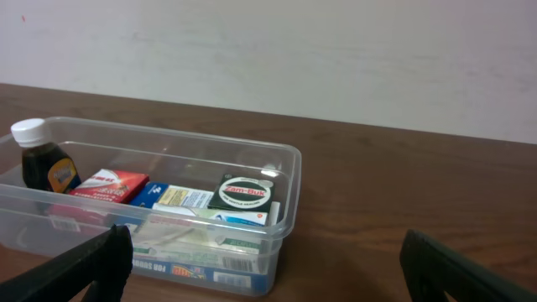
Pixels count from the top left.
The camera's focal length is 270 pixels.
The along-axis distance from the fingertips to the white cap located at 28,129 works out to 19.3 cm.
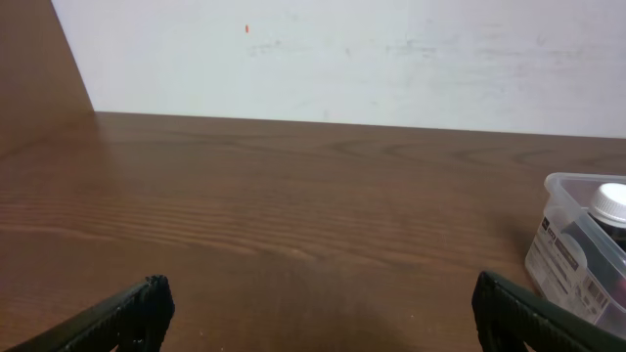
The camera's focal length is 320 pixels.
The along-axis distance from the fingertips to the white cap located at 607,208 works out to 12.4 cm.
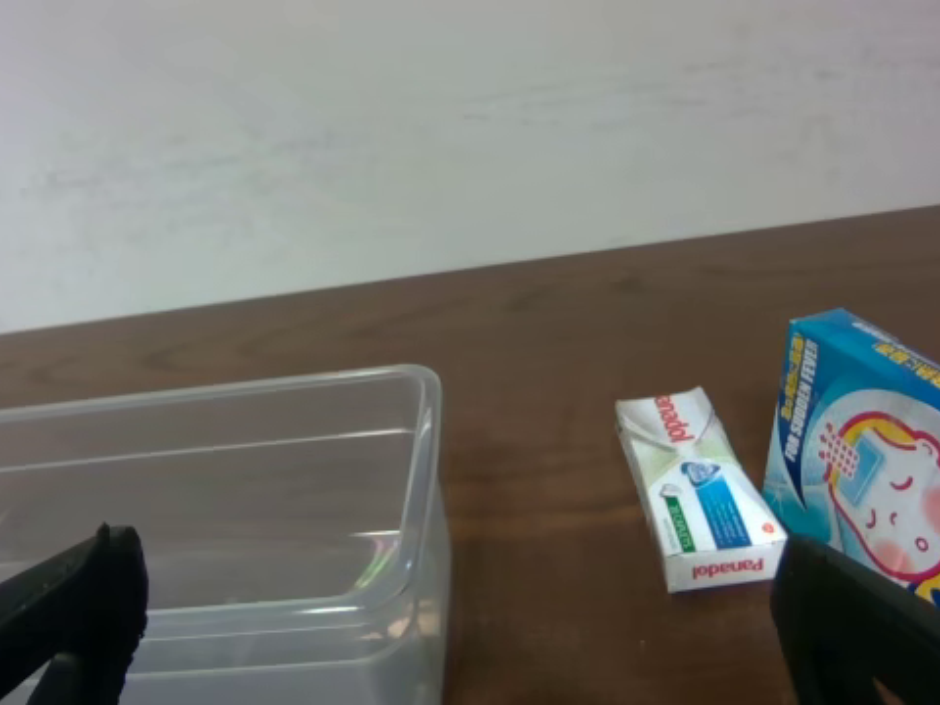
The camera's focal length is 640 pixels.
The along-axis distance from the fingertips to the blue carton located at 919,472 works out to 10.7 cm.
